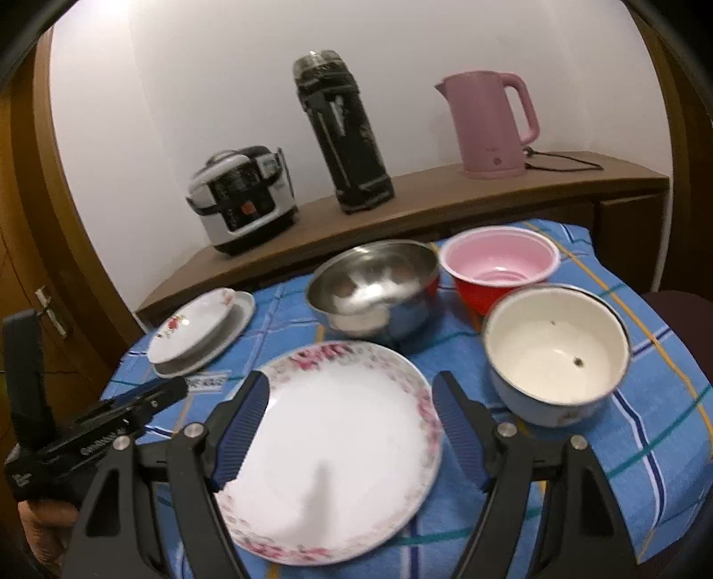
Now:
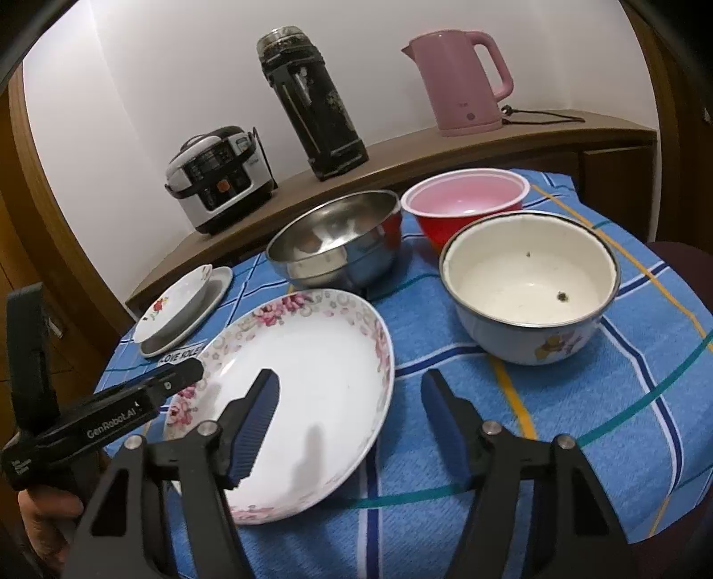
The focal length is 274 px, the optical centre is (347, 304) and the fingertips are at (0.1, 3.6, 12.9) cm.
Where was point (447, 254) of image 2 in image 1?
[487, 326]
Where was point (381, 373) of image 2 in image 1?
[424, 431]
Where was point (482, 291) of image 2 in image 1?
[511, 356]
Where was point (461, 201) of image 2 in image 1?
[493, 259]
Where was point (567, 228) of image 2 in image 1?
[592, 304]
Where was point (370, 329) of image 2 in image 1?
[413, 388]
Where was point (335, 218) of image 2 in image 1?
[371, 266]
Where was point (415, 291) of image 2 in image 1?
[450, 350]
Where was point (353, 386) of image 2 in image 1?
[395, 439]
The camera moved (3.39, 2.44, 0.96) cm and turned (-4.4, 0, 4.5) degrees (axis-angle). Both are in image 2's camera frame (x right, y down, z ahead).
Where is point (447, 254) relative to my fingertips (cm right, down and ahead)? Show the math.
Same point in image 1: (487, 326)
Lens distortion: too large to triangulate
Depth: about 15.1 cm
Right of the camera: about 5.8 cm
Down from the camera: about -3.0 cm
From the fingertips = (right, down, depth) - fingertips = (5.8, -3.0, 15.1) - (0.1, 3.6, 12.9) = (5.7, -6.6, 2.2) cm
Between the fingers? no
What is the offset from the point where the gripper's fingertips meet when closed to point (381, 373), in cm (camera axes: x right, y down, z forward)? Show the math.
Same point in image 1: (424, 431)
Lens distortion: too large to triangulate
Depth: about 14.4 cm
Right of the camera = (x - centre x) * depth / focal length = (381 - 347) * 14.4 / 274 = 1.8 cm
Down from the camera = (y - centre y) * depth / focal length = (373 - 304) * 14.4 / 274 = 3.6 cm
From the fingertips = (right, down, depth) - fingertips = (1.8, 3.6, 14.4) - (0.1, 3.6, 12.9) = (1.7, 0.0, 1.5) cm
Between the fingers? maybe
